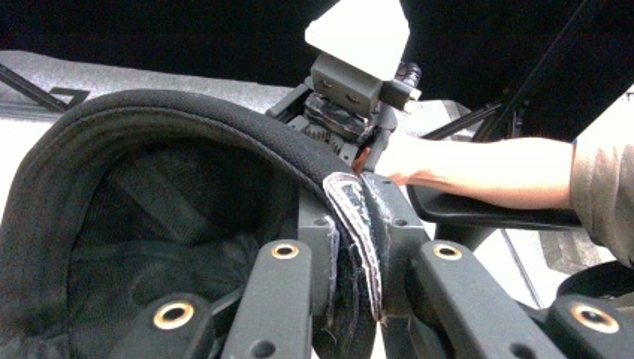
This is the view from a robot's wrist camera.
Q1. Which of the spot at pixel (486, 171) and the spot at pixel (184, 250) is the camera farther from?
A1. the spot at pixel (486, 171)

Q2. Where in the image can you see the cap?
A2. (150, 195)

